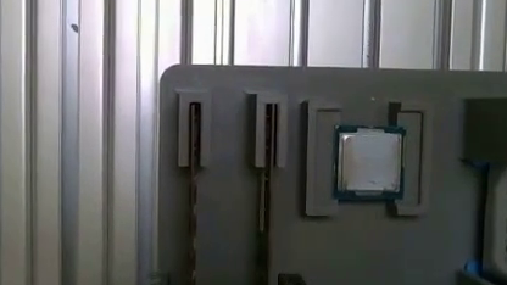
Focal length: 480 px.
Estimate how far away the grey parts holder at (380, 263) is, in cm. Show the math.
Physical span ≈ 16.9 cm
Opposite edges: (158, 239), (478, 245)
Span in pixels = √((478 - 158)² + (245 - 239)²) = 320 px
Depth = focal length · physical span / span in pixels = 480 · 16.9 / 320 = 25.3 cm
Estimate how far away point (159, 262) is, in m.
0.24
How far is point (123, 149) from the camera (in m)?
0.25
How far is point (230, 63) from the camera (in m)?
0.25
